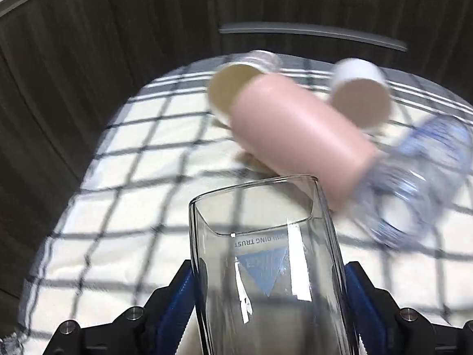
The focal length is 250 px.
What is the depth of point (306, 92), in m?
0.177
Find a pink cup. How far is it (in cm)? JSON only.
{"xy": [279, 121], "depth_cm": 17.0}
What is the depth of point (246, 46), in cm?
68.7
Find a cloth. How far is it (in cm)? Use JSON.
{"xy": [118, 241], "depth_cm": 17.7}
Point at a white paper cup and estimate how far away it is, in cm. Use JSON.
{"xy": [361, 96], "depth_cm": 21.1}
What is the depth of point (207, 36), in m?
0.662
